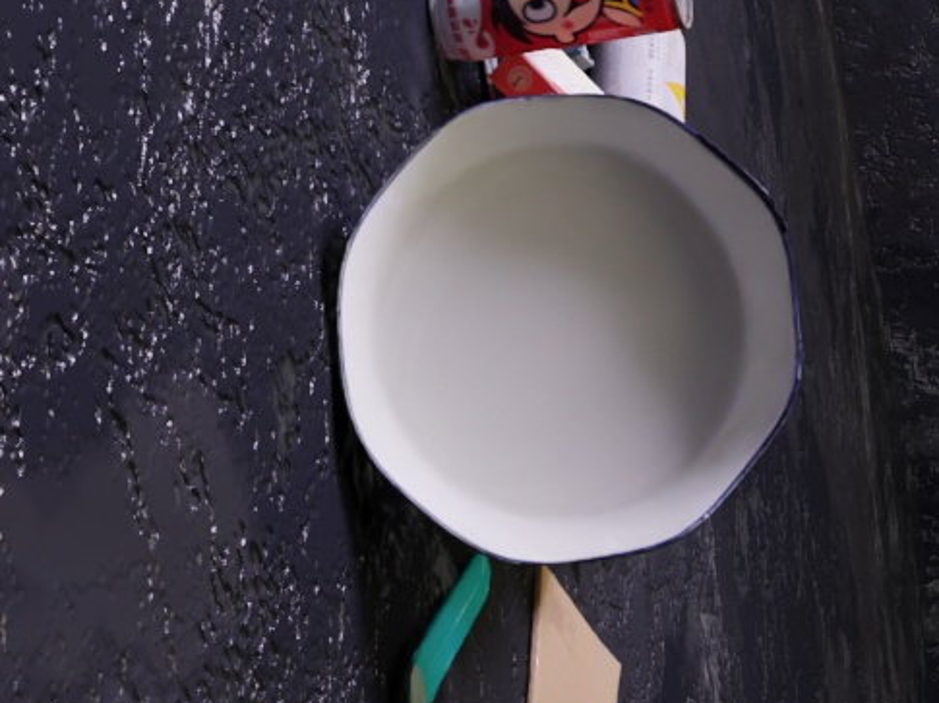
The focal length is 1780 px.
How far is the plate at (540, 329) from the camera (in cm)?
78.3
